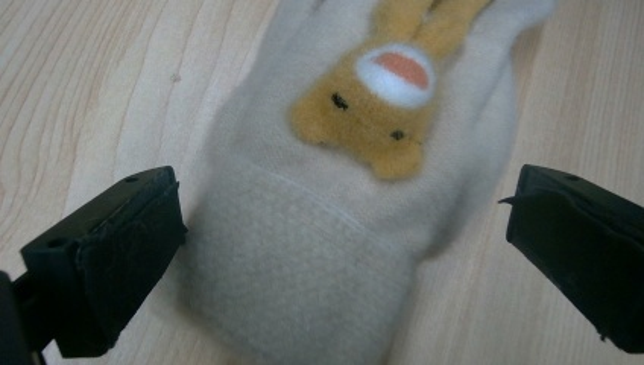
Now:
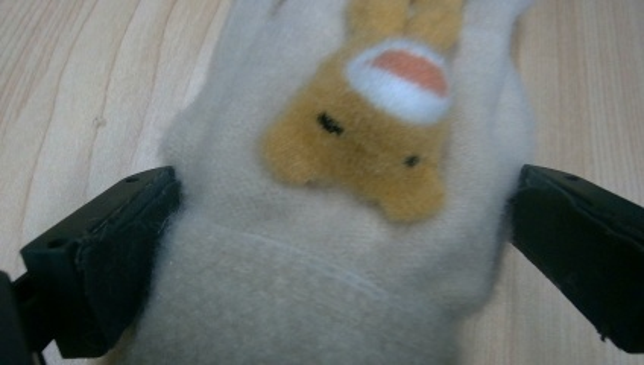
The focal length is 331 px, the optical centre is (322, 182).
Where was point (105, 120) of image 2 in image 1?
[180, 77]
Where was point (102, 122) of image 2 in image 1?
[178, 78]
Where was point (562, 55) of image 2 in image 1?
[574, 68]
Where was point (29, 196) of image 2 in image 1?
[122, 128]
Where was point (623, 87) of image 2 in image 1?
[625, 104]
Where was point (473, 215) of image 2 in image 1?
[445, 183]
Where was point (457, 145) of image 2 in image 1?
[443, 131]
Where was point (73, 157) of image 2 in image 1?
[155, 103]
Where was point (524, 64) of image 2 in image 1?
[536, 72]
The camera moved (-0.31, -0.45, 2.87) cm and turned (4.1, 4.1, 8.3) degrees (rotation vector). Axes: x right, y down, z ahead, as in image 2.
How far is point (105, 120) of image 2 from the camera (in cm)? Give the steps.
Same point in image 1: (180, 77)
Lens distortion: small
Without the rotation = (180, 77) rotated by (-4.1, -4.1, -8.3) degrees = (142, 123)
Disparity in x = 142 − 105 = 37 px
Pixels from centre = 142 − 322 = -180 px
Depth = (focal length × move right − pixels from centre × move ahead) ÷ disparity = (331 × (-0.31) − (-180) × 2.87) ÷ 37 = (-102.61 − (-516.6)) ÷ 37 = 413.99 ÷ 37 = 11.2 cm
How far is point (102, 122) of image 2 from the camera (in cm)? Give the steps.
Same point in image 1: (178, 78)
Lens distortion: small
Without the rotation = (178, 78) rotated by (-4.1, -4.1, -8.3) degrees = (140, 124)
Disparity in x = 140 − 102 = 38 px
Pixels from centre = 140 − 322 = -182 px
Depth = (focal length × move right − pixels from centre × move ahead) ÷ disparity = (331 × (-0.31) − (-182) × 2.87) ÷ 38 = (-102.61 − (-522.34)) ÷ 38 = 419.73 ÷ 38 = 11.0 cm
